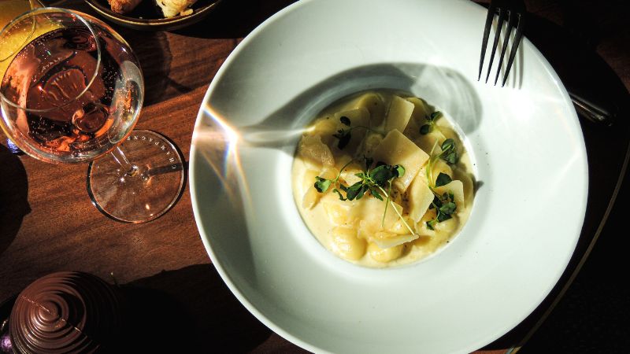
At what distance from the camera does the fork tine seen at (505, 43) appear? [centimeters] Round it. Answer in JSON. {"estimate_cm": 52}
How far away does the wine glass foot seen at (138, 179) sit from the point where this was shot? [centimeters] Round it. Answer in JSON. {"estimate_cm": 59}
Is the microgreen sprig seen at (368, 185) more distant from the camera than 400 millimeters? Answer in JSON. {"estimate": true}
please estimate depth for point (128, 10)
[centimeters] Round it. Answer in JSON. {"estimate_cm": 56}
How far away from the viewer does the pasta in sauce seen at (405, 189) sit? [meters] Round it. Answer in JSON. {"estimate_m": 0.56}
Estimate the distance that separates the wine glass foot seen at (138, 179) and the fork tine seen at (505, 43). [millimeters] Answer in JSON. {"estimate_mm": 275}
